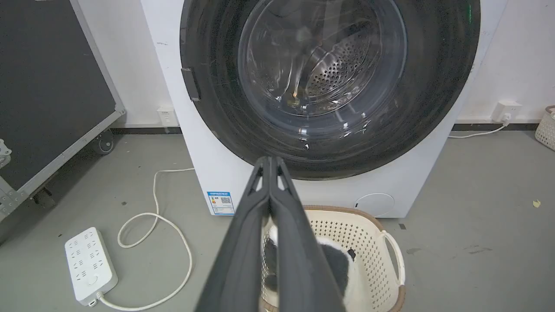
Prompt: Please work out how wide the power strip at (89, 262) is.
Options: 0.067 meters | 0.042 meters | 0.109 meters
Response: 0.109 meters

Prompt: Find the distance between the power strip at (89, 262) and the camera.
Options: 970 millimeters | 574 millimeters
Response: 574 millimeters

